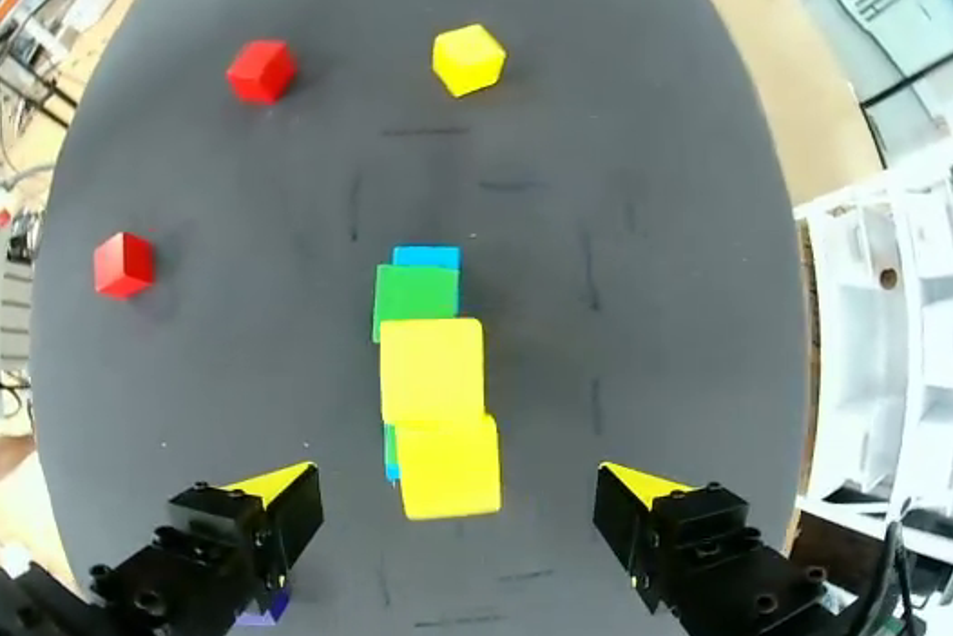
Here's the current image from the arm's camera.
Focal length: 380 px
### Of the small yellow cube at <430, 357> and the red cube at <261, 71>, how many sit further right in the photo than the red cube at <261, 71>: one or none?
One

### Which horizontal direction in the camera image points from the red cube at <261, 71> toward the small yellow cube at <430, 357>: right or left?
Right

### If the photo is cropped starting at the lower edge, would the red cube at <261, 71> be removed before the small yellow cube at <430, 357>?
No

